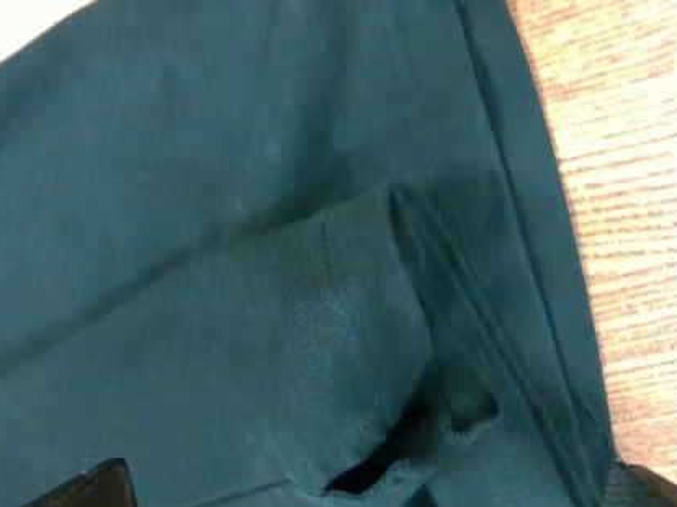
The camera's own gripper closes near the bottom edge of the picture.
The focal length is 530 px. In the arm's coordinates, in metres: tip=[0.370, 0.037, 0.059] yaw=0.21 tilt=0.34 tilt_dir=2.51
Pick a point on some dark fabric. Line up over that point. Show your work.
Dark fabric: pixel (224, 275)
Where the gripper would land: (431, 372)
Offset right in the image ~ -0.067 m
Offset up in the image ~ 0.027 m
Image right, in the arm's axes = (cos(yaw), sin(yaw)) = (cos(0.21), sin(0.21)) = (0.978, 0.208)
Image up, in the arm's axes = (-sin(yaw), cos(yaw)) = (-0.208, 0.978)
Move = offset right * image right + offset up * image up = -0.067 * (0.978, 0.208) + 0.027 * (-0.208, 0.978) = (-0.071, 0.012) m
New position = tip + move = (0.370, 0.037) + (-0.071, 0.012) = (0.299, 0.049) m
Length of the move = sqrt((-0.071)**2 + 0.012**2) = 0.072 m
Lined up already (within 0.02 m)? 0.072 >= 0.02, so no
